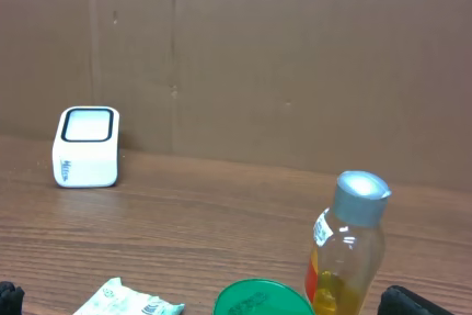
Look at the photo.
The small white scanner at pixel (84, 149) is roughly nine centimetres across.
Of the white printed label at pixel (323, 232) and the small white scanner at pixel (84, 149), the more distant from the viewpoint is the small white scanner.
